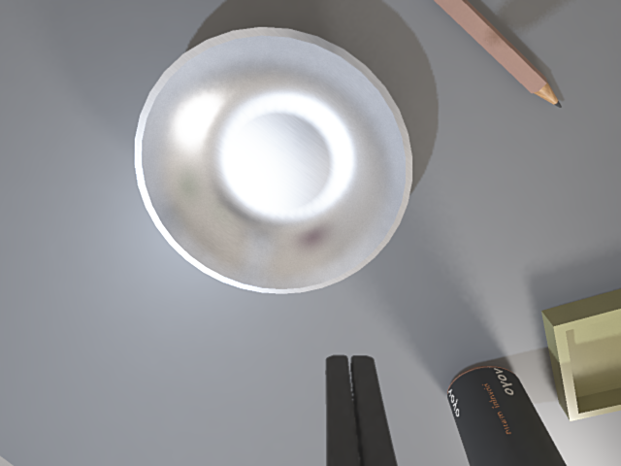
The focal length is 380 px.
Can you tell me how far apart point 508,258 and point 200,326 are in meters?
0.208

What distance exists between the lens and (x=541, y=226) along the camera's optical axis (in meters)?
0.223

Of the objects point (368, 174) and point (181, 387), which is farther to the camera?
point (181, 387)

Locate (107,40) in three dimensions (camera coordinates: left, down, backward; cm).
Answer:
(9.7, -9.2, -18.4)

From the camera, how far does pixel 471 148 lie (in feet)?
0.664

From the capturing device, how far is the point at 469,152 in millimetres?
204

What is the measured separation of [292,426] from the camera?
317 millimetres

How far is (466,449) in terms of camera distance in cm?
24.8

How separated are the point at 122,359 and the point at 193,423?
8.4 cm

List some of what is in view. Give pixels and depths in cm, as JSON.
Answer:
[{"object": "bowl", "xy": [273, 160], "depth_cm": 20.5}, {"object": "pencil", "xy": [499, 48], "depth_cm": 17.3}, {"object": "tray", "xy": [586, 354], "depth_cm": 26.5}]

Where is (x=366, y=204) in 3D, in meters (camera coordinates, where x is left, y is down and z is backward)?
(-0.030, -0.015, -0.204)

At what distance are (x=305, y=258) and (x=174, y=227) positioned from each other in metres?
0.073

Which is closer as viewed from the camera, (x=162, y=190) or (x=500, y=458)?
(x=162, y=190)

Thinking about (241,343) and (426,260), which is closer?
(426,260)

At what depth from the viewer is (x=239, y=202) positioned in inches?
8.56

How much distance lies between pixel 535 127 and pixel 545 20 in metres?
0.049

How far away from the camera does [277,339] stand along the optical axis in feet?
0.891

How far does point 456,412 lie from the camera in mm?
266
